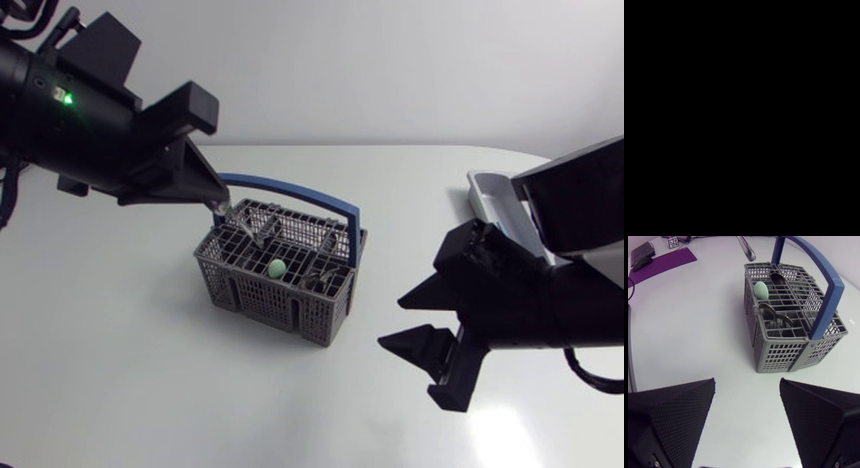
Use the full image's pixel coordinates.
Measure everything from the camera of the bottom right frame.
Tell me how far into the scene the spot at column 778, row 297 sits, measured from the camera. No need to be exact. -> 0.24 m
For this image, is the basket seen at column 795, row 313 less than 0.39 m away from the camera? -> Yep
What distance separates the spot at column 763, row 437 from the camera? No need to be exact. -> 0.23 m
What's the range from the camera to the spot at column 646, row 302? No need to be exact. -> 0.41 m
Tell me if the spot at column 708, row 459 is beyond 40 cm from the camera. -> Nope
